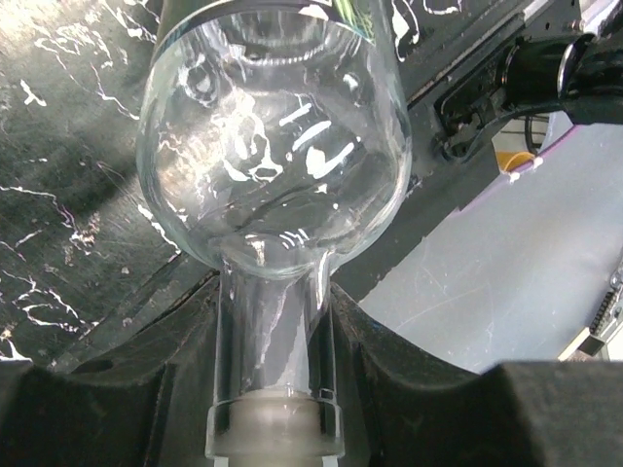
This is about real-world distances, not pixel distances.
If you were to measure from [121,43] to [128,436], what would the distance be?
0.819 ft

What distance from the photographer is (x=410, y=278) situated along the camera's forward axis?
1.405 feet

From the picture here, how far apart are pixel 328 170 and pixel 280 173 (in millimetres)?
13

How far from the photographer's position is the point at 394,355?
0.082 meters

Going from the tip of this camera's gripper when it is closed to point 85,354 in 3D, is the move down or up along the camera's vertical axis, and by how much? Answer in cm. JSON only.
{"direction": "down", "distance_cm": 6.5}

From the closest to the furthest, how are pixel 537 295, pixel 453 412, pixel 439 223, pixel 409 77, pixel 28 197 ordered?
pixel 453 412
pixel 28 197
pixel 409 77
pixel 439 223
pixel 537 295

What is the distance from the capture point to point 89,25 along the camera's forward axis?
229 millimetres

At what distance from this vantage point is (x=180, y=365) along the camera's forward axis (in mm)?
74

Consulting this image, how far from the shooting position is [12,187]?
0.755 ft

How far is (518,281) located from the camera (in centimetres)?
53.3

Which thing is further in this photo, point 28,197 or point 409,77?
point 409,77

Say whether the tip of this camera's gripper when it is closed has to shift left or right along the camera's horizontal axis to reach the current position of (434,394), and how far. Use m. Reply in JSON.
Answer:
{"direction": "right", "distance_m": 0.026}

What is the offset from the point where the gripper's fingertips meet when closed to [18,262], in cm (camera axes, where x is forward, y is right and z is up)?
(9.3, -16.5, 0.2)

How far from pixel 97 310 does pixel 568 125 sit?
1.703 feet

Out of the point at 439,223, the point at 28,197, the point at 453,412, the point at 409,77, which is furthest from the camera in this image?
the point at 439,223

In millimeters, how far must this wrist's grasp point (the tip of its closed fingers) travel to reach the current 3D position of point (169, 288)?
179

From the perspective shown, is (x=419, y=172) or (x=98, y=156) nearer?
(x=98, y=156)

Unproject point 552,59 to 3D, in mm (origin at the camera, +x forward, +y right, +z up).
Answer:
(361, 199, 144)

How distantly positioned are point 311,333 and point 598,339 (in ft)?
2.410

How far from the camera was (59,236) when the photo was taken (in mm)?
251

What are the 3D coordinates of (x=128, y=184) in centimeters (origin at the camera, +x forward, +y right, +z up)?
(26.4, -11.8, 3.2)

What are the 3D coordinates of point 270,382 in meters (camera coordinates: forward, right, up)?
(0.096, -0.010, -0.034)

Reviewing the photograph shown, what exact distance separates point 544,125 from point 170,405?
1.660 feet

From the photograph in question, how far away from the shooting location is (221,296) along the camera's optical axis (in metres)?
0.117

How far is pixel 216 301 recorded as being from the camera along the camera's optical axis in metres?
0.116

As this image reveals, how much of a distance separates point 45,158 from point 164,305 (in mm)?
129

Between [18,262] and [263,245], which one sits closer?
[263,245]
